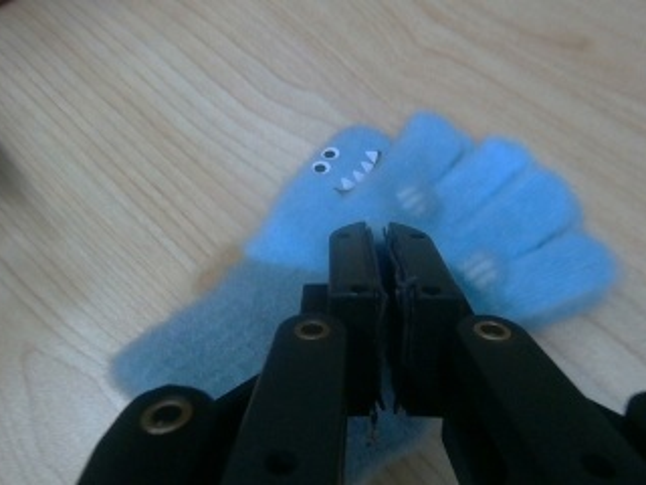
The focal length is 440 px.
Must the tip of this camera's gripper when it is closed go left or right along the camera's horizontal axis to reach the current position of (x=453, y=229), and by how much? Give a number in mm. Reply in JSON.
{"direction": "right", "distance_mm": 27}

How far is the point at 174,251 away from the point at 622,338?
143 mm

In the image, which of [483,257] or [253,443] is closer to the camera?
[253,443]

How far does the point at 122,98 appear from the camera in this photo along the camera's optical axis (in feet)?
0.57

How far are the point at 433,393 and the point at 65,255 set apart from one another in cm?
12.9

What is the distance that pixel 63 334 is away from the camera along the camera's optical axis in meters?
0.14

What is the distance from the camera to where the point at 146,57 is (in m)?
0.18

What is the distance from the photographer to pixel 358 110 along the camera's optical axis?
166 mm

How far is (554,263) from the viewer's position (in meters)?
0.12

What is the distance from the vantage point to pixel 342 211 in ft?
0.44

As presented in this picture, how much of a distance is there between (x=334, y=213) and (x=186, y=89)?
86 millimetres

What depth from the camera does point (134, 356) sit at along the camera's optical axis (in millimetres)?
134

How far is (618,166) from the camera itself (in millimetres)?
152

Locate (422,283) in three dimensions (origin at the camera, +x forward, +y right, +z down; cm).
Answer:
(8.1, 1.8, 0.8)

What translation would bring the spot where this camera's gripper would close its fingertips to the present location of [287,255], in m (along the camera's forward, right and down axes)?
(0.015, -0.021, -0.003)

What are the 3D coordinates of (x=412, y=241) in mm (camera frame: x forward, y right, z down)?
(100, 20, 0)

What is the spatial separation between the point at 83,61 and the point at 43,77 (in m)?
0.02

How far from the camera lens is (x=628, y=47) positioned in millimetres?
172

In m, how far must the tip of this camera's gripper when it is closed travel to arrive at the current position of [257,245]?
0.04

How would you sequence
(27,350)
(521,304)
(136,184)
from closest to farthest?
(521,304) < (27,350) < (136,184)

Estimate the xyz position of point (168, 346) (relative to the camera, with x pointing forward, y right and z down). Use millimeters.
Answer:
(124, -43, 29)

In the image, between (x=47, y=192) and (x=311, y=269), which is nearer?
(x=311, y=269)

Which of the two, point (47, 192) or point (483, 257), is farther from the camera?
point (47, 192)

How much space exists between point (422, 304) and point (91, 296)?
0.11m

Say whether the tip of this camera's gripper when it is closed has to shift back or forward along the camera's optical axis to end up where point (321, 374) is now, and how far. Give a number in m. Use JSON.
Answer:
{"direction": "back", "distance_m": 0.050}

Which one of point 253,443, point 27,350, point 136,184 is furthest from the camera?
point 136,184

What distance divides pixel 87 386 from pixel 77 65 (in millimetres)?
129
